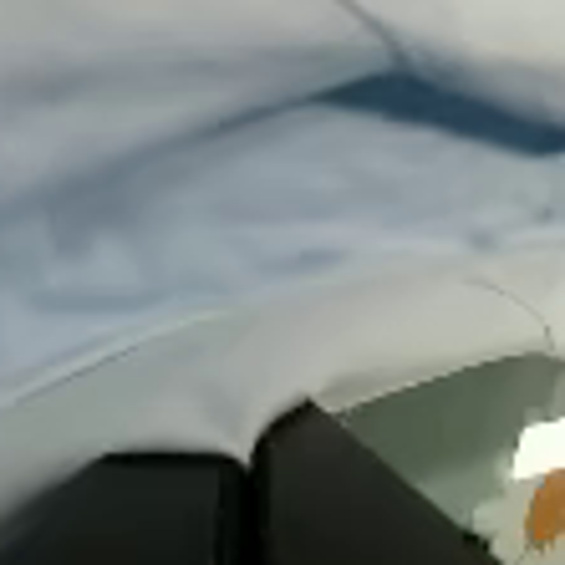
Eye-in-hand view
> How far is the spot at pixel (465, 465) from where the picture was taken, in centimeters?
45.0cm.
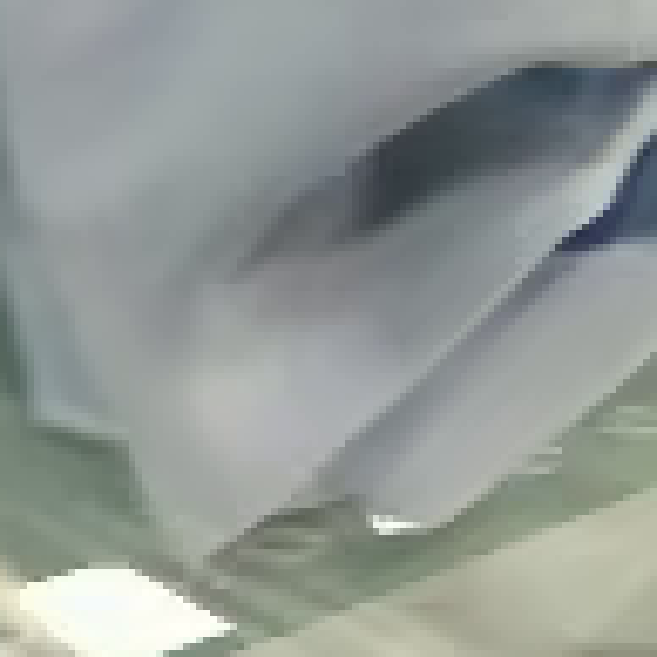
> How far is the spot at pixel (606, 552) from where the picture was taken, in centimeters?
37.9cm.
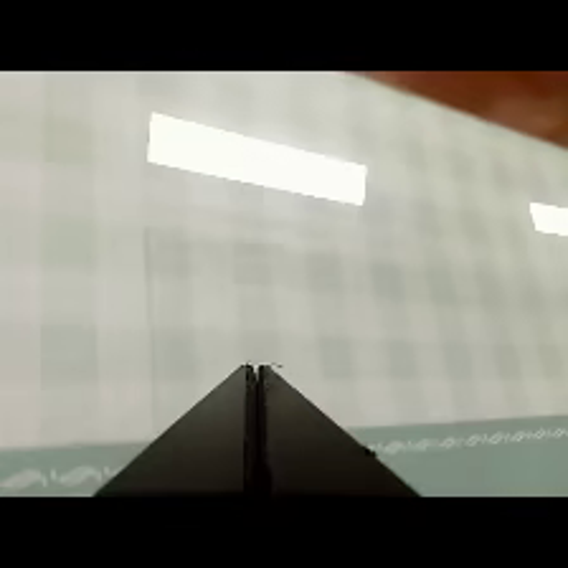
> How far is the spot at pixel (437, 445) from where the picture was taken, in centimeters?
56.0cm.
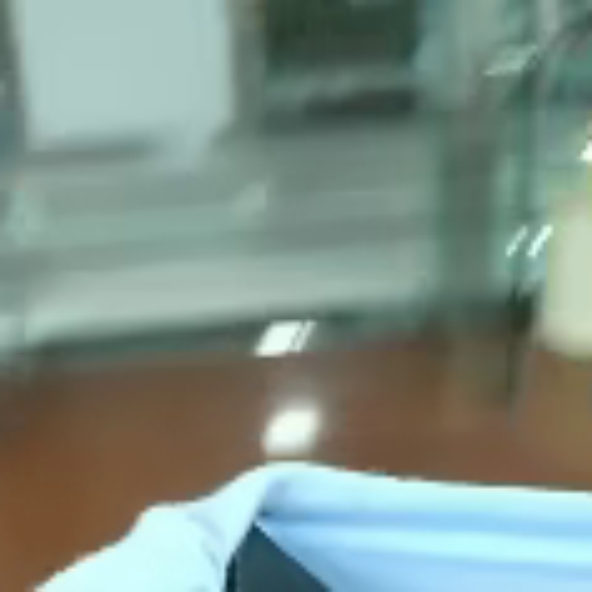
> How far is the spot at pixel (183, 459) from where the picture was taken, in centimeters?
125.9cm.
